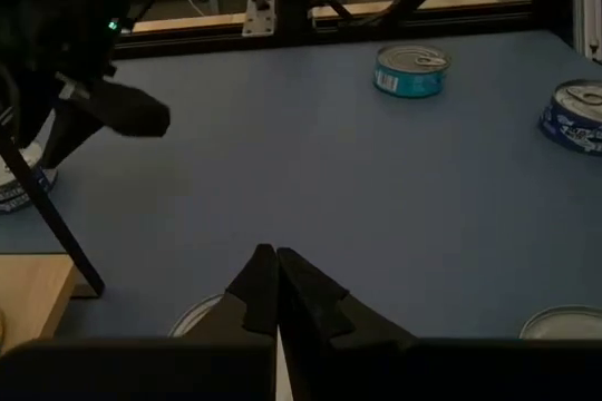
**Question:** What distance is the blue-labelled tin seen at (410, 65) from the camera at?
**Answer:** 42.4 cm

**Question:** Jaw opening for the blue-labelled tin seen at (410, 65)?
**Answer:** 7.7 cm

